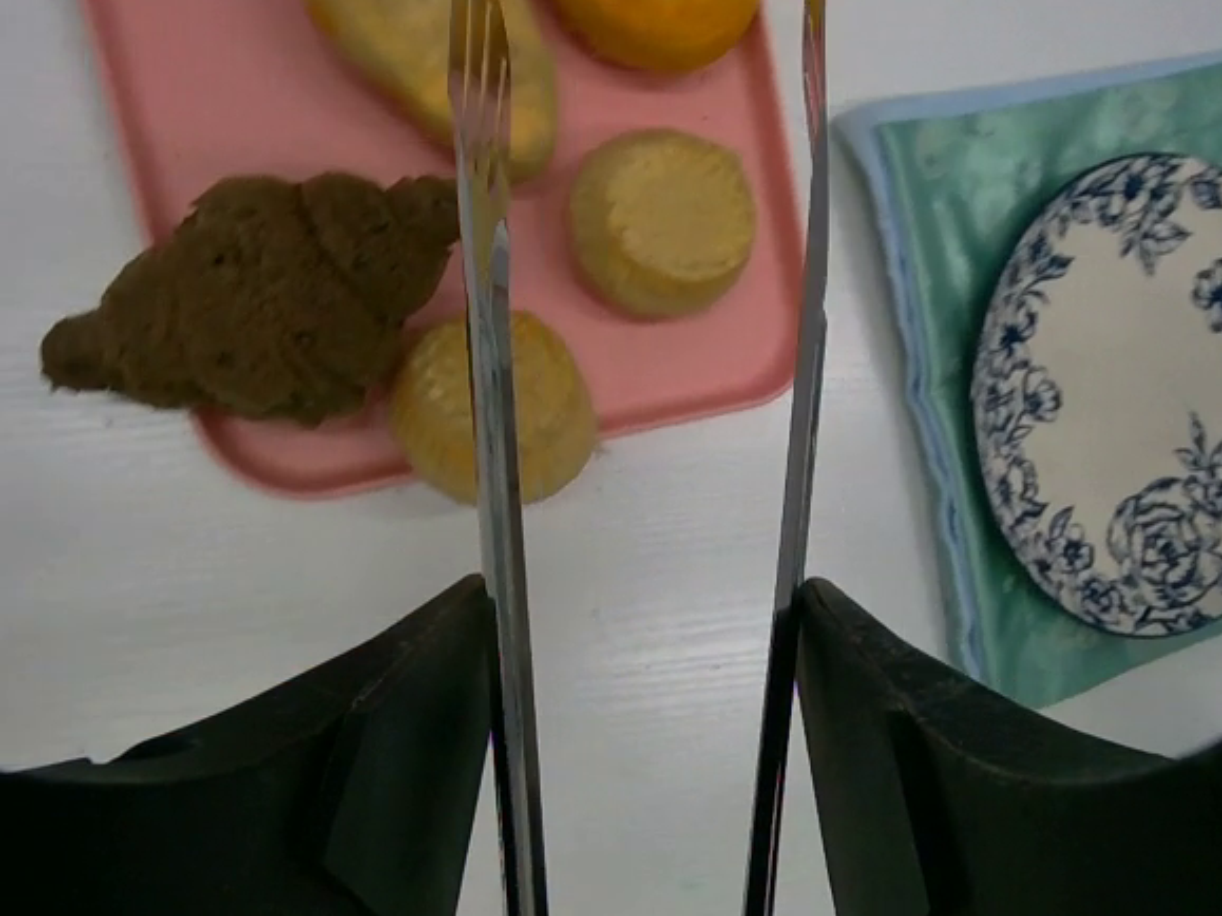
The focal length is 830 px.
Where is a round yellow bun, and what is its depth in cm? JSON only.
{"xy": [663, 203], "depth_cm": 26.8}
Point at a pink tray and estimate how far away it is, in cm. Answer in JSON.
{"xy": [222, 79], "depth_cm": 25.6}
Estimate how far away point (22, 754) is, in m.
0.249
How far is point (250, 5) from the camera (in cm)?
25.7
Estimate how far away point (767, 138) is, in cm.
31.7
